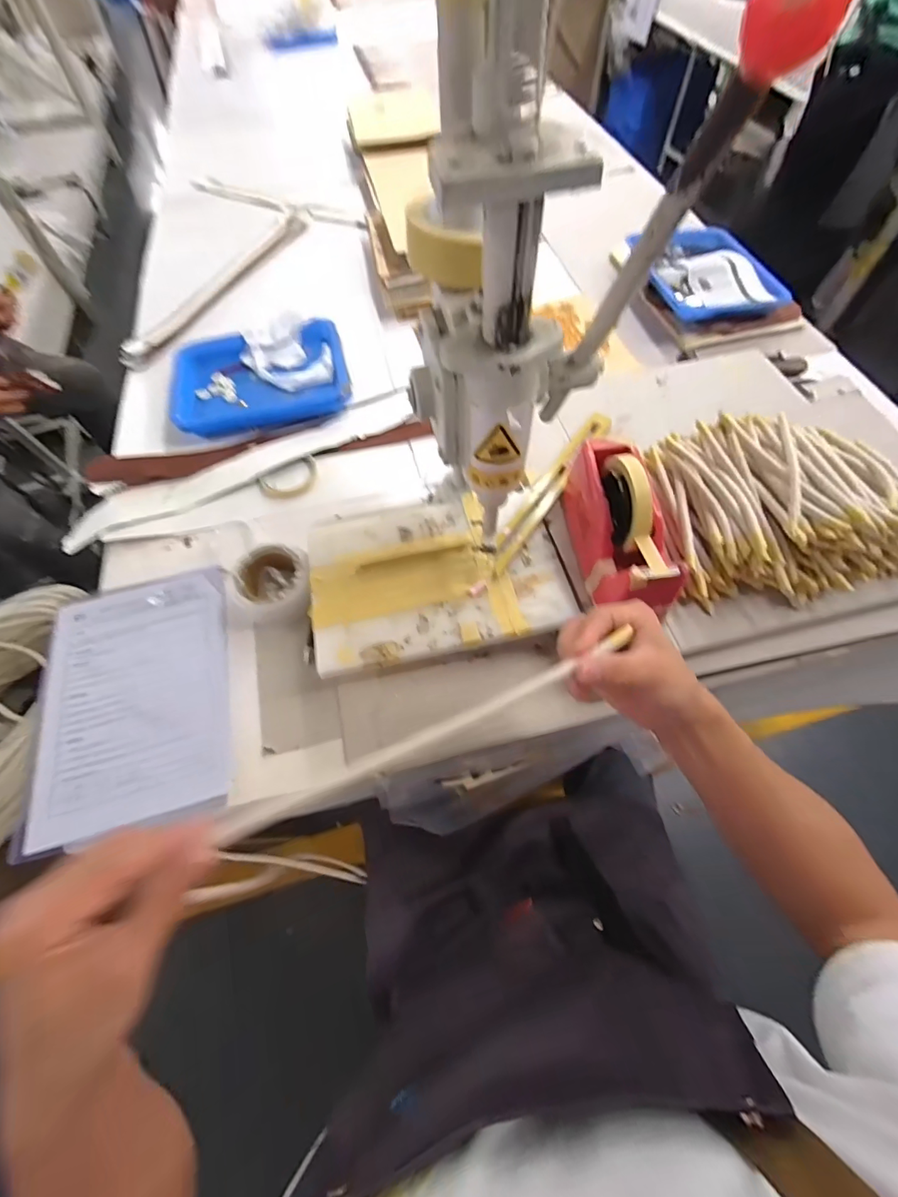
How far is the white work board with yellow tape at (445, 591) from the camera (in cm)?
55.0
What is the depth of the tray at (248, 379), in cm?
77.5
